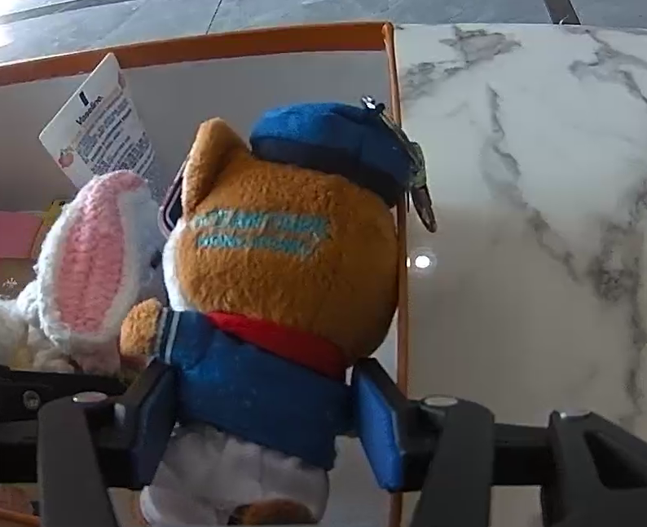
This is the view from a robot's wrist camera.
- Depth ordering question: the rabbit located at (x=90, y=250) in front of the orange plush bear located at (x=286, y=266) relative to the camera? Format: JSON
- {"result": false}
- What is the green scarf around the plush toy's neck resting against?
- The scarf is red, not green, and it rests against the toy's blue top.
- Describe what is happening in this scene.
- A two-jawed gripper is positioned around a brown plush toy in a blue outfit, seen from behind. The toy is over an open box with an orange-brown rim that also holds a crocheted item with a pink and white ear and a white printed tag. A white marble-patterned surface with grey veins is on the right.
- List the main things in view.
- Plush toy, crocheted pink-and-white ear, printed tag, metal clasp, open box, gripper jaws, marble-patterned surface
